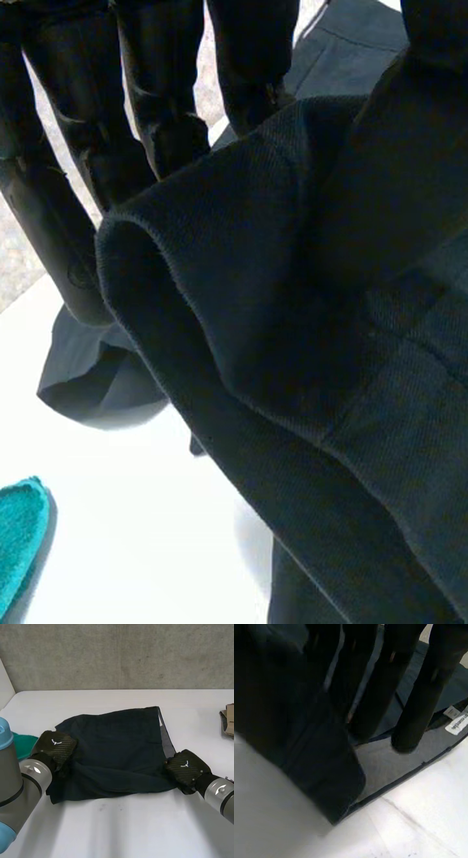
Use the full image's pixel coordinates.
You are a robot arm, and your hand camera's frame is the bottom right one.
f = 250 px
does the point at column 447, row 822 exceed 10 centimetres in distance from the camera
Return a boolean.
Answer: true
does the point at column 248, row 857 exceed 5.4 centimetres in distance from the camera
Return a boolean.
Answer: true
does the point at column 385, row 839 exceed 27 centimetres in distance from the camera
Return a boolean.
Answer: false
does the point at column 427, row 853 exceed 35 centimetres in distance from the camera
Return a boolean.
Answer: false
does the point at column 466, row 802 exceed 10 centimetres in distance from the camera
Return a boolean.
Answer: true
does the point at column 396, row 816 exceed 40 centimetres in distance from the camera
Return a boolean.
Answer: false
